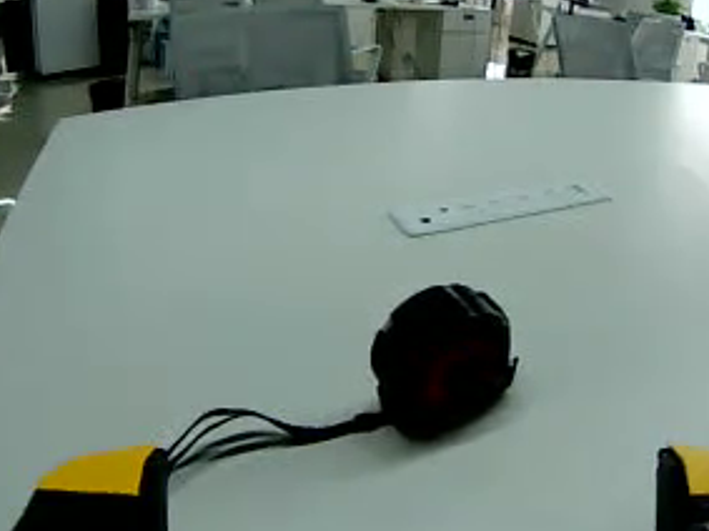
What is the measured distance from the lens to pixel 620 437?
30.8cm

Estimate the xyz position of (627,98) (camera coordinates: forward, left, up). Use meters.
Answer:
(1.100, -0.651, 0.396)

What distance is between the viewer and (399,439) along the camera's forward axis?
1.053 ft

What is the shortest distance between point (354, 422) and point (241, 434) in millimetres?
73

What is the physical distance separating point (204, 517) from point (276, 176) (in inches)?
18.23

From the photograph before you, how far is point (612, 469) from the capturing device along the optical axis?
28.6 cm

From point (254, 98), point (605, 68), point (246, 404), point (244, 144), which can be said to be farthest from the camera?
point (605, 68)

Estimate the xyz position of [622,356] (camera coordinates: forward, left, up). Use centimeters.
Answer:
(37.3, -20.8, -7.7)

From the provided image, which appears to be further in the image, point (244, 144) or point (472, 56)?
point (472, 56)

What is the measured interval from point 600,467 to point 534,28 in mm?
5735

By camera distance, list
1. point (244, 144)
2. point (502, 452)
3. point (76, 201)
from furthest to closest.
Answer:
1. point (244, 144)
2. point (76, 201)
3. point (502, 452)

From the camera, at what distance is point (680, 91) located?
126.2 cm

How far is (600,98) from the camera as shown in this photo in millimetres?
1087

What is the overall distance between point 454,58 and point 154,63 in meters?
2.22

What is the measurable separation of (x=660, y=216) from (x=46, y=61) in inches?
216.30

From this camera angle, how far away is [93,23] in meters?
4.34

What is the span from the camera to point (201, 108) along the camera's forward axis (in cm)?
90.8

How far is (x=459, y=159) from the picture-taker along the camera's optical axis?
0.72 m

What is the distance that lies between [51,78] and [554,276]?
5590 millimetres

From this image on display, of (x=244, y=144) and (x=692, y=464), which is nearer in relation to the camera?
(x=692, y=464)

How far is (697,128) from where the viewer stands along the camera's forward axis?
0.93 m

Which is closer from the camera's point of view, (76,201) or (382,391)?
(382,391)

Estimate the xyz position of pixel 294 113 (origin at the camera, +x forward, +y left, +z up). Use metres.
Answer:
(0.885, 0.108, 0.259)
